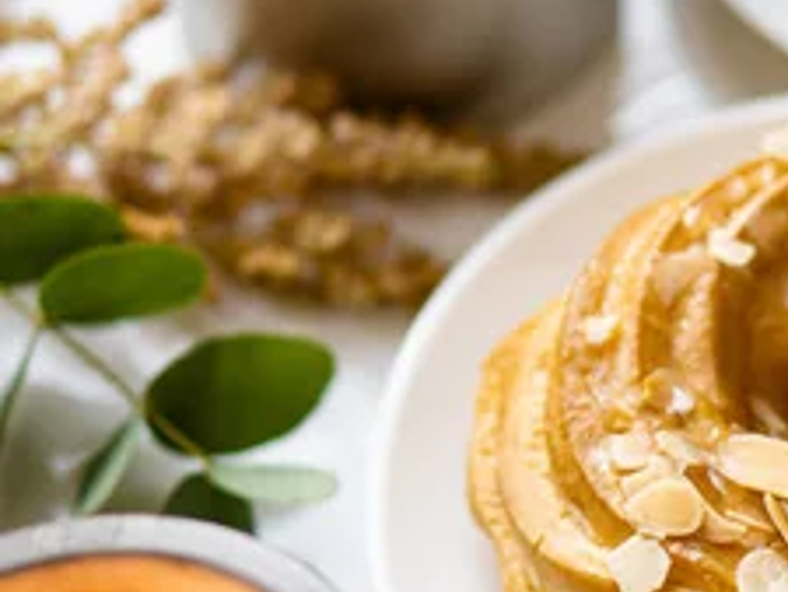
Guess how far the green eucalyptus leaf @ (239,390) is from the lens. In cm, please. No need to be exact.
Roughly 65 centimetres.
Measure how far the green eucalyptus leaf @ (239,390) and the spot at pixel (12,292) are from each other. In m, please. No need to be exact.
Roughly 0.04 metres.
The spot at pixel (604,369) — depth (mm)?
Roughly 621 millimetres.
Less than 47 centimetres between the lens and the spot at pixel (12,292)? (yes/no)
No.
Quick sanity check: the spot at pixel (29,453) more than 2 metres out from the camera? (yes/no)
No.
